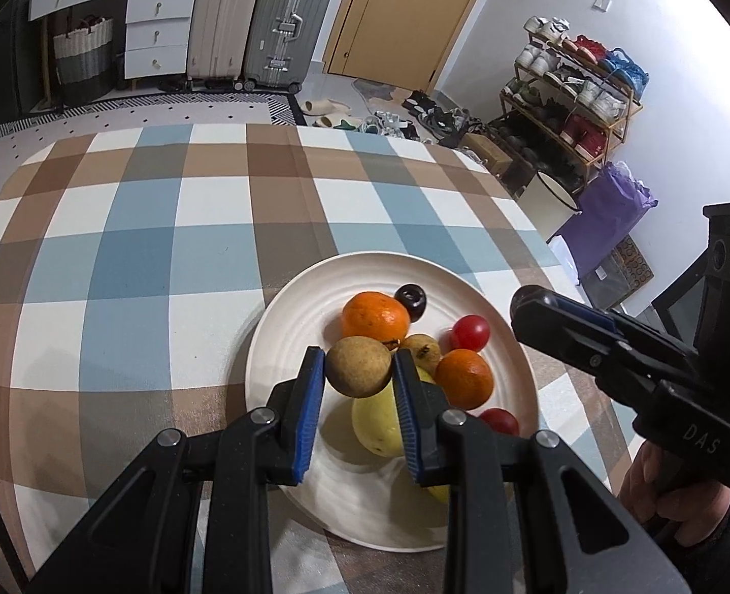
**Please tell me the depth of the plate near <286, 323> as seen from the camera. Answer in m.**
0.225

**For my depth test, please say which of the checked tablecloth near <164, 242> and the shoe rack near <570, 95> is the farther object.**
shoe rack

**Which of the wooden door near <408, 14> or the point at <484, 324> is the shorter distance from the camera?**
point at <484, 324>

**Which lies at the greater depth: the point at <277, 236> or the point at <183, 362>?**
point at <277, 236>

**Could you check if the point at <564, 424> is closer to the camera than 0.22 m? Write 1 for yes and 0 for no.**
0

